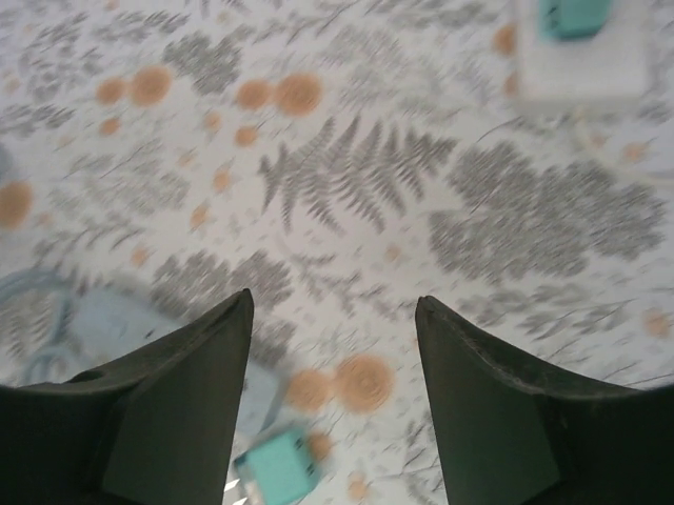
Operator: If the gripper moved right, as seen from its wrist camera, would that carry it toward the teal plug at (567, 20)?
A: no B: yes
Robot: B
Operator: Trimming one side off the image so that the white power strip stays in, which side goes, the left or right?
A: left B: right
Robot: A
